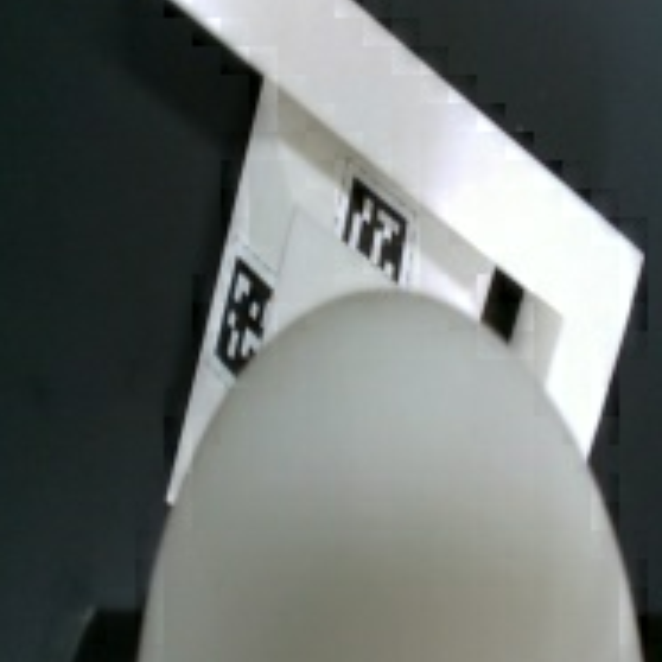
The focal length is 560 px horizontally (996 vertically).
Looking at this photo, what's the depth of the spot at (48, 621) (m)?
Maybe 0.203 metres.
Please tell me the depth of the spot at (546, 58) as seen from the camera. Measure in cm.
About 19.6 centimetres from the camera.
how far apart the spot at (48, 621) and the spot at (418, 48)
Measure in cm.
Looks like 17.3 centimetres.
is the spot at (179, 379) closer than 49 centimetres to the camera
Yes
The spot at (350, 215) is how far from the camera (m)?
I'd estimate 0.181 metres.
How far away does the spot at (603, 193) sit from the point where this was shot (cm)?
It's 20.3 centimetres away.
